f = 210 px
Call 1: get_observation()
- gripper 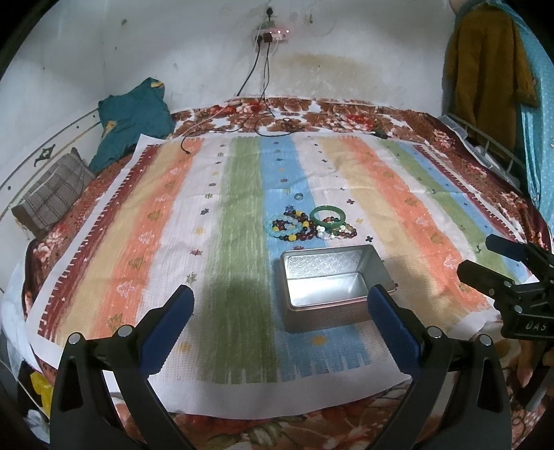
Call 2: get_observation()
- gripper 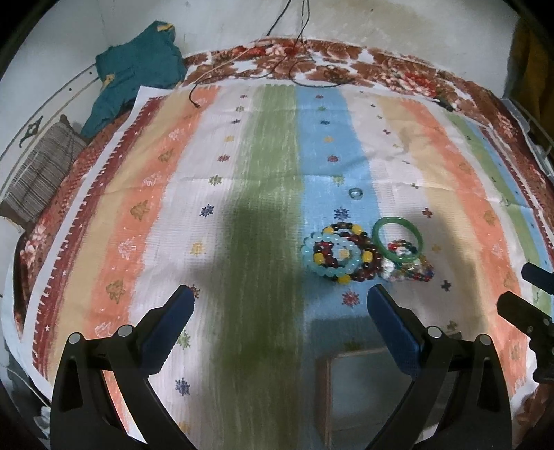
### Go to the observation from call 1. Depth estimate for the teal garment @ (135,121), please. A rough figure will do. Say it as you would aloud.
seventy centimetres

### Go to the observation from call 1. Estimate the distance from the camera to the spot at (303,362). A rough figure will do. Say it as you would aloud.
twenty-two centimetres

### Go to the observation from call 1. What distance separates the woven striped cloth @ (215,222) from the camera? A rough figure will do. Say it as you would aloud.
forty-two centimetres

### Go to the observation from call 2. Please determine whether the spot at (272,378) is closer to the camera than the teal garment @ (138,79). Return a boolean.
true

